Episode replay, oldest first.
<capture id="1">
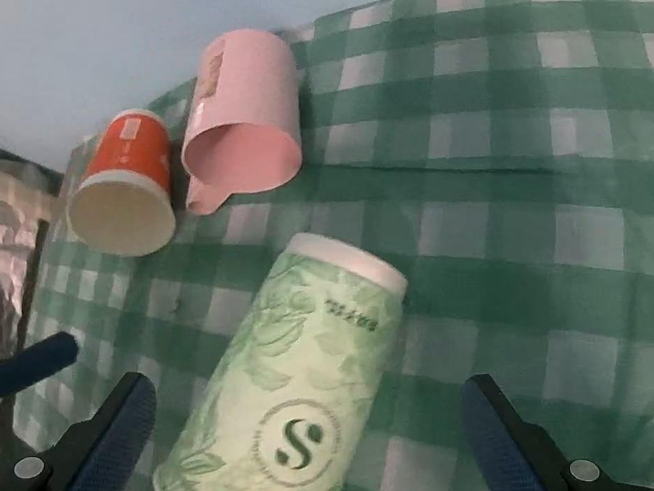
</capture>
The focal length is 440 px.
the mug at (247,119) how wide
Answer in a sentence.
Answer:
My estimate is 2.7 inches.
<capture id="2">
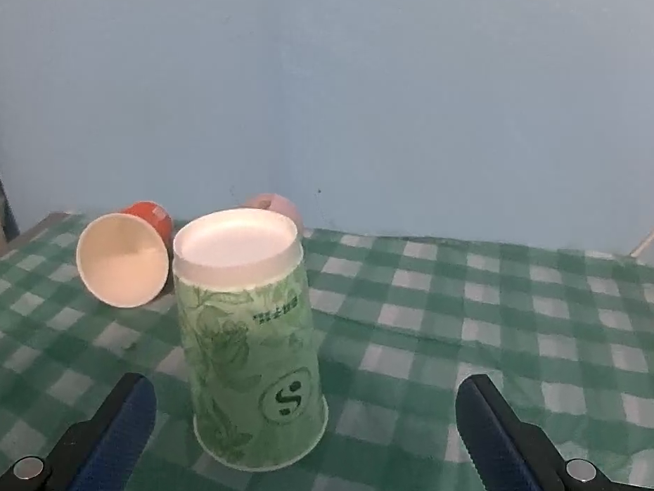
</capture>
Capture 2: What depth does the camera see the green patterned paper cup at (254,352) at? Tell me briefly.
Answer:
Roughly 7.7 inches.
